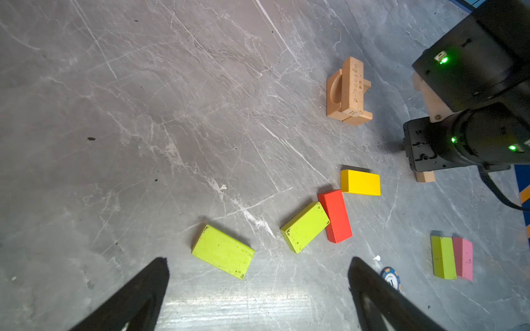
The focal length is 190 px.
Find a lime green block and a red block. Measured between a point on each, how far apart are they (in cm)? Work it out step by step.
Lime green block: pixel (216, 248), depth ≈ 19.1 cm
Red block: pixel (332, 199), depth ≈ 24.6 cm
Offset in the image plane ≈ 14.6 cm
Depth offset = 24.6 - 19.1 = 5.5 cm
Distance = sqrt(offset in the image plane^2 + depth offset^2) = sqrt(14.6^2 + 5.5^2) = 15.6 cm
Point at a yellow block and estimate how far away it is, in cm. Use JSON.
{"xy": [357, 182], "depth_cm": 26.5}
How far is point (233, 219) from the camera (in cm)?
21.5
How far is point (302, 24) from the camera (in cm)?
29.8
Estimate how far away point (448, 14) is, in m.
0.469
